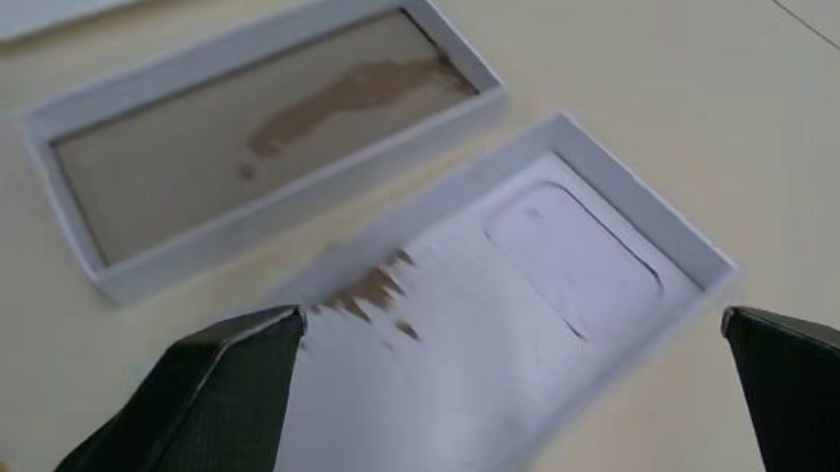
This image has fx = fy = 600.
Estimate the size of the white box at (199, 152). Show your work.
Actual size ~ 18.9 cm
Edges: (58, 216), (459, 36)
Size in the image = sqrt((459 - 58)**2 + (216 - 36)**2) = 440 px
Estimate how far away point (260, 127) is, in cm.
26.5
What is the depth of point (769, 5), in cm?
32.7
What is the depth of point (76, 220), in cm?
23.6
